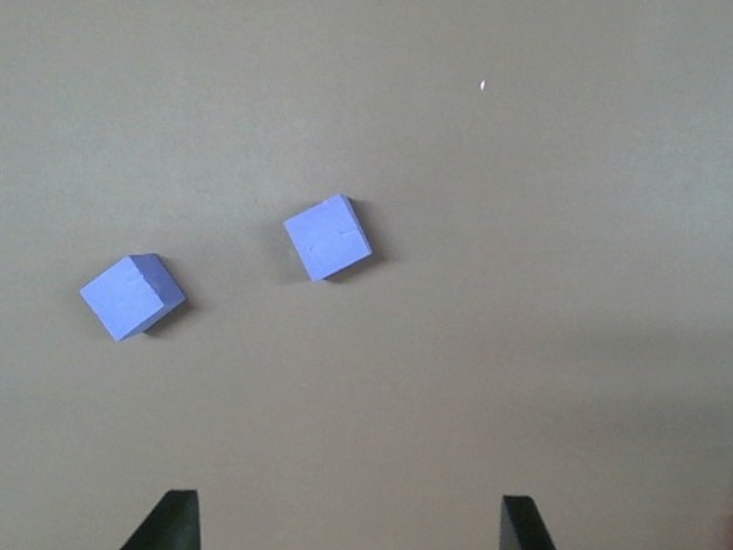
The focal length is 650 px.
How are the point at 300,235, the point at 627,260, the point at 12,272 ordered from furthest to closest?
1. the point at 12,272
2. the point at 627,260
3. the point at 300,235

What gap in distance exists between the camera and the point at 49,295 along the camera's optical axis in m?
0.674

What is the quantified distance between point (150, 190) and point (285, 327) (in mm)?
193

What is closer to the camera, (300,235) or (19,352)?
(300,235)

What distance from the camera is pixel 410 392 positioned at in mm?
655

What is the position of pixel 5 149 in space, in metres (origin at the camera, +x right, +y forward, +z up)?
(-0.365, 0.667, 0.127)

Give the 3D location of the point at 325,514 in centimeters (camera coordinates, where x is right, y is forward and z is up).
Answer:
(-4.3, 66.9, -25.0)

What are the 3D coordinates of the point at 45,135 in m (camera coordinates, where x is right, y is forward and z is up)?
(-0.323, 0.664, 0.140)

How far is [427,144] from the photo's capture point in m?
0.639

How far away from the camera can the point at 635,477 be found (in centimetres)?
64.5

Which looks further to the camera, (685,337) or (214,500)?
(214,500)

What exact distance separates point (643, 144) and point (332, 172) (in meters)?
0.308

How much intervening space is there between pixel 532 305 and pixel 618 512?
235 mm

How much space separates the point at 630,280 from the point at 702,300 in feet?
0.246

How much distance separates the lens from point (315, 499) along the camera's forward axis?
0.669 m

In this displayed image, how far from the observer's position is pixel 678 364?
2.086 ft

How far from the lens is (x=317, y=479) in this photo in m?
0.667

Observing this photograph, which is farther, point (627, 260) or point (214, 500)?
point (214, 500)

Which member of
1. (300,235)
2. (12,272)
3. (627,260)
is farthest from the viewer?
(12,272)

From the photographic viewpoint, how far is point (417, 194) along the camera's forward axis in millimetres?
643

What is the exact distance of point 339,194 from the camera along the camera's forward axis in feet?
1.943

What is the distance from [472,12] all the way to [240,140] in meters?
0.259

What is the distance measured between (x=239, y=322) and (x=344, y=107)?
24.0 cm
